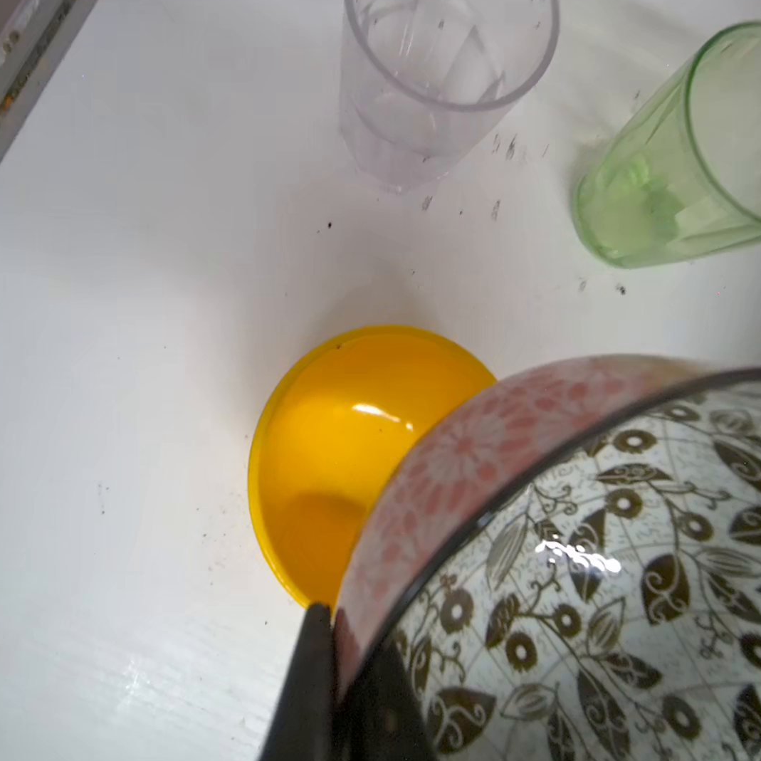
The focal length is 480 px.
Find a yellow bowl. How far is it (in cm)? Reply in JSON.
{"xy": [379, 382], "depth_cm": 22.1}
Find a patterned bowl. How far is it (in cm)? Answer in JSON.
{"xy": [603, 625], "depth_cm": 13.1}
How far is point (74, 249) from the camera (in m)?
0.237
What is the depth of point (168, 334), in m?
0.238
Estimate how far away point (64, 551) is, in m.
0.220
